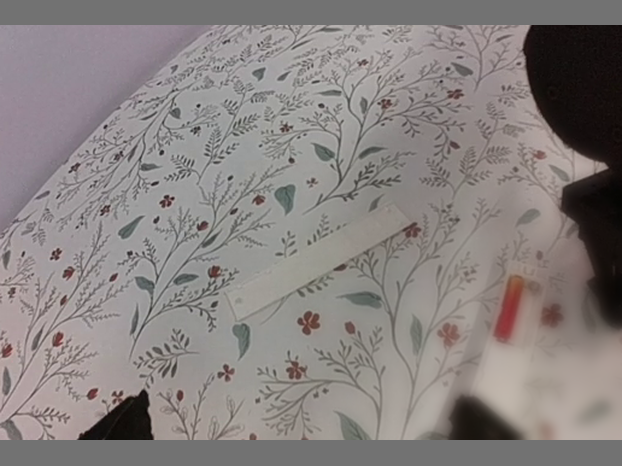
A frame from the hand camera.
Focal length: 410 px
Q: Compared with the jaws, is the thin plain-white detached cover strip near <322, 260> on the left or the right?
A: From the hand's current position, the thin plain-white detached cover strip near <322, 260> is to the right.
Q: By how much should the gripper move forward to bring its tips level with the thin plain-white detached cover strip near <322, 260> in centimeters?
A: The axial distance from the jaws to the thin plain-white detached cover strip near <322, 260> is 19.9 centimetres.
